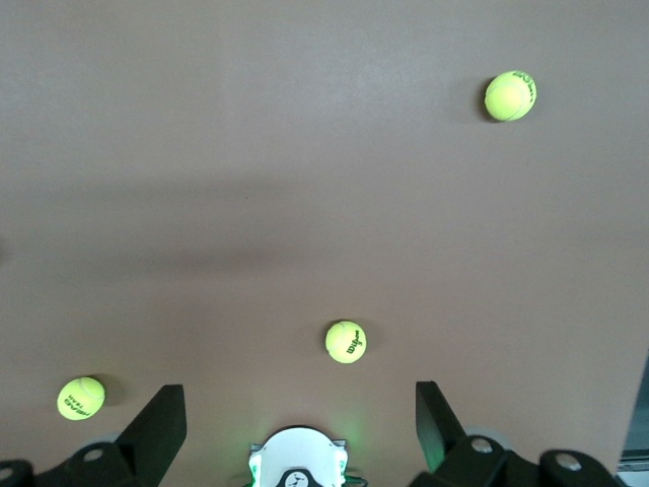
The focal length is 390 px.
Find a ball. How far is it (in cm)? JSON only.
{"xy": [510, 96], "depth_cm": 54.0}
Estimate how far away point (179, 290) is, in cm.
65.6
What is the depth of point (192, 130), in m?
0.58
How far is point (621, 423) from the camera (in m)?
0.80
